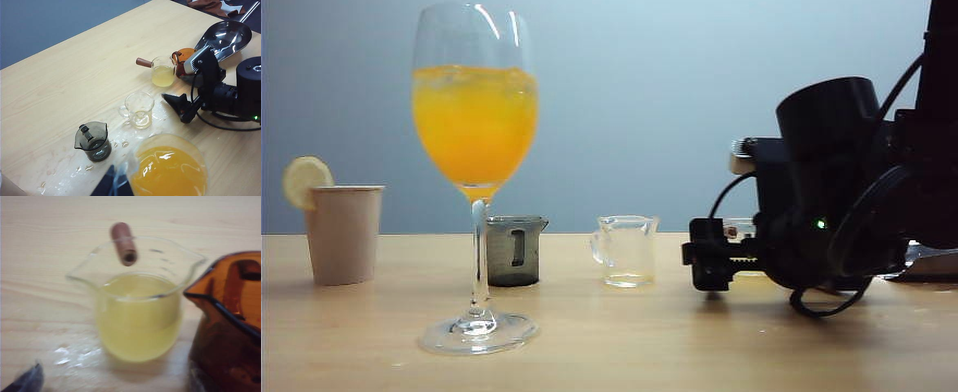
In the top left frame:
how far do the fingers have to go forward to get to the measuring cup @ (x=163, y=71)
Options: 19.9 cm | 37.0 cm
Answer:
37.0 cm
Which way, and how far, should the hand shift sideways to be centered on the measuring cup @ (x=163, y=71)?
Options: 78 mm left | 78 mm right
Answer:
78 mm right
